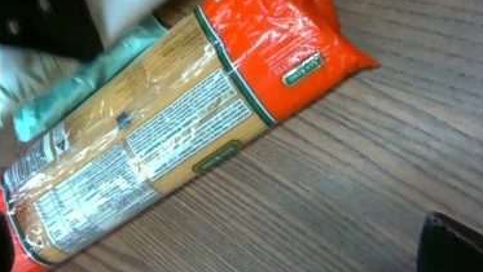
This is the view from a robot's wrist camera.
[request] In the direction the gripper is pointing, how far off is the teal pouch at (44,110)? Roughly is fine.
[reply] Roughly 0.19 m.
[request] How far do the fingertips need to slide left or right to match up with the teal pouch? Roughly is fine.
[reply] 0.12 m to the left.
